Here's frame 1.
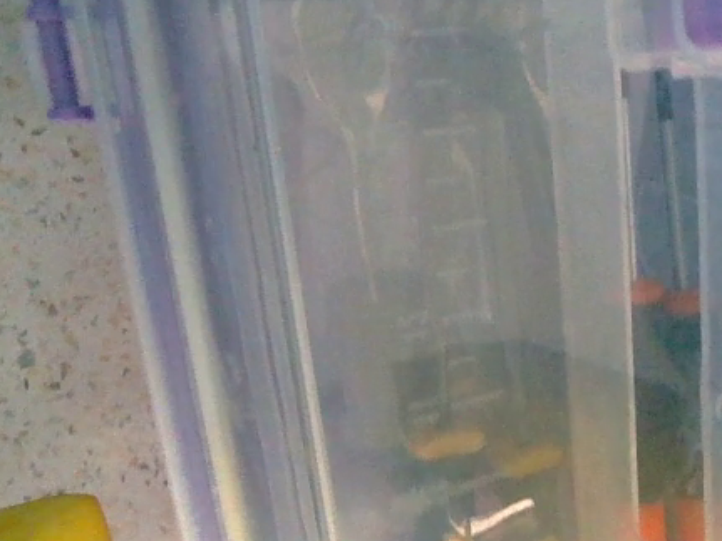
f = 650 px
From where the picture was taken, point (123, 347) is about 18.4 cm away.
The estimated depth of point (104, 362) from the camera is 18.4 cm.
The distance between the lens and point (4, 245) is 17.3 cm.
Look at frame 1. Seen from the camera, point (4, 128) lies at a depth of 17.0 cm.
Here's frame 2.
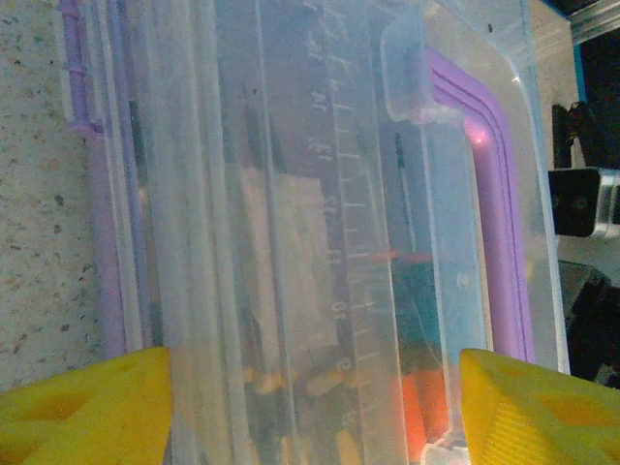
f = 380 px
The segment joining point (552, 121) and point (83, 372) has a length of 58.0 cm.
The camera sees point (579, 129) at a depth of 47.7 cm.
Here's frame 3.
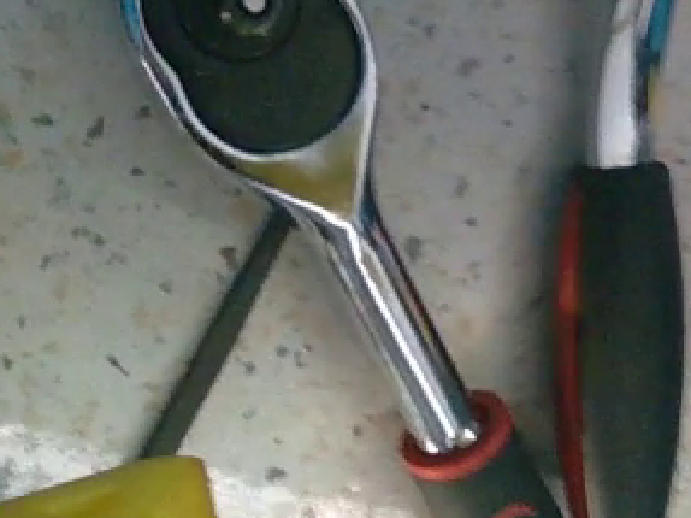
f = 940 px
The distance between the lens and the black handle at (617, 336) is 14.1 cm.
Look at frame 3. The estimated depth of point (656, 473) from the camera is 14.8 cm.
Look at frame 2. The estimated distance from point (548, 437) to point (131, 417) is 7.3 cm.
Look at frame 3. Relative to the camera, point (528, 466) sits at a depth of 14.7 cm.
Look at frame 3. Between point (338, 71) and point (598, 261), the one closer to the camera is point (338, 71).
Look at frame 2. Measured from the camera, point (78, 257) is 15.4 cm away.
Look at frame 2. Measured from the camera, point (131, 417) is 7.2 cm away.
